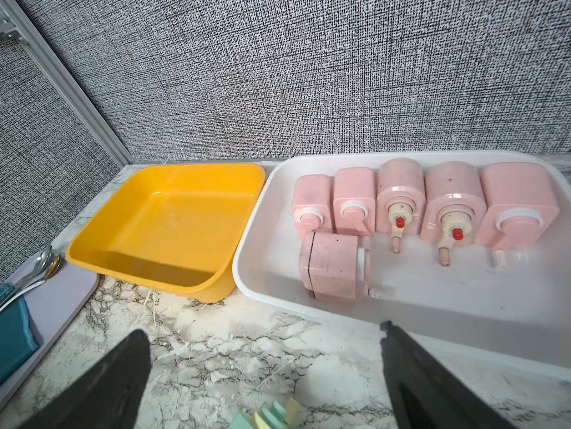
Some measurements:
i need the depth for the white tray @ (x=449, y=315)
A. 16 cm B. 29 cm C. 9 cm
B. 29 cm
Depth reading at the spot at pixel (x=307, y=90)?
A. 47 cm B. 24 cm
A. 47 cm
What's the z-distance of the spot at pixel (x=457, y=277) from the camera?
A. 8 cm B. 20 cm C. 13 cm D. 31 cm
D. 31 cm
how far is the spot at pixel (x=473, y=265) from the white tray @ (x=449, y=315) in real life
A. 20 cm B. 32 cm C. 12 cm D. 7 cm
D. 7 cm
how far away is the spot at pixel (x=546, y=55) from the spot at pixel (x=545, y=332)
A. 17 cm B. 34 cm C. 9 cm D. 5 cm
B. 34 cm
More than 43 cm between the camera and the spot at pixel (x=473, y=265)?
A. Yes B. No
B. No
Give me the range from the camera to the spot at pixel (x=310, y=30).
A. 23 cm B. 40 cm C. 69 cm D. 14 cm
B. 40 cm
